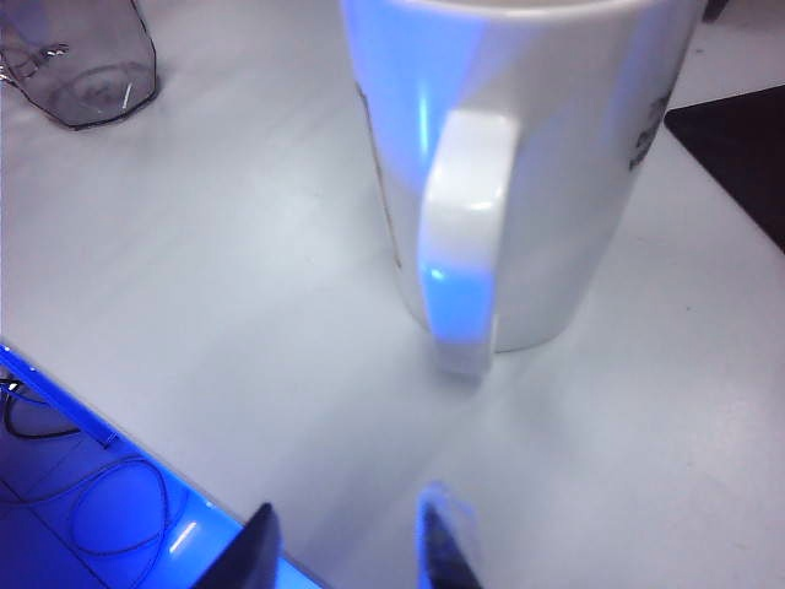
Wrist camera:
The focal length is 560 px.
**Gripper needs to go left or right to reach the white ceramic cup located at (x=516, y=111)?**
Hmm, right.

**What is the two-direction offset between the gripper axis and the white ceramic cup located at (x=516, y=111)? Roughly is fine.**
It's 3 centimetres right and 6 centimetres up in the gripper's frame.

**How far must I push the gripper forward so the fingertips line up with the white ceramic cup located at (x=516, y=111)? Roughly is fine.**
4 centimetres forward.

